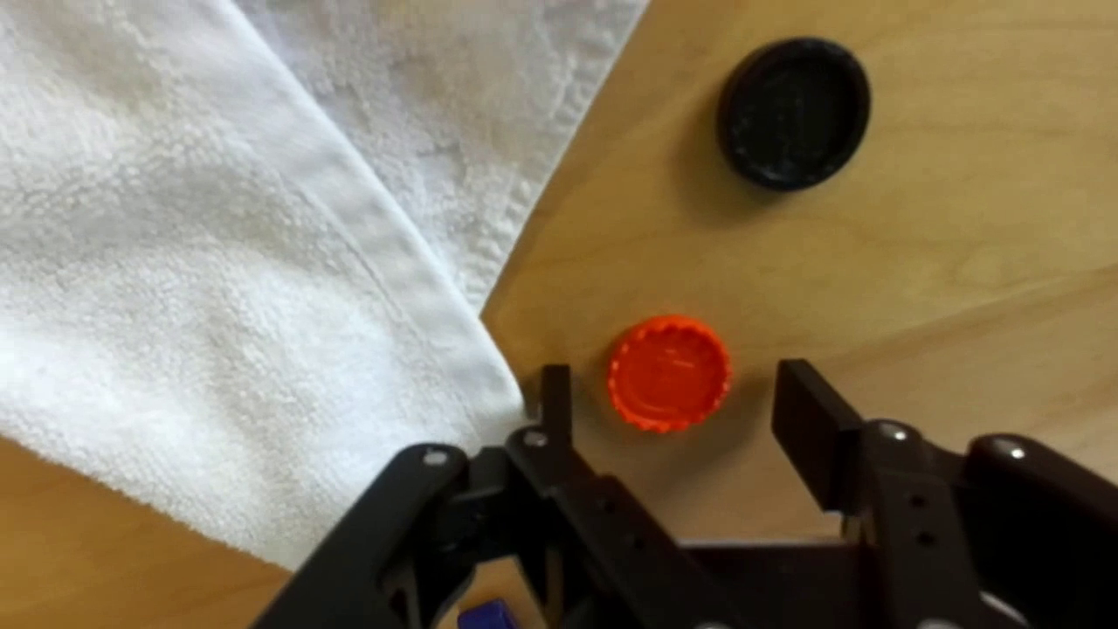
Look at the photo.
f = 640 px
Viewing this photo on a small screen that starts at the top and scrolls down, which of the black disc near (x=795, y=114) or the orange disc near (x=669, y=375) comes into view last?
The orange disc.
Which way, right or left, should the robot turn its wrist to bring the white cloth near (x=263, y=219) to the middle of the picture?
Left.
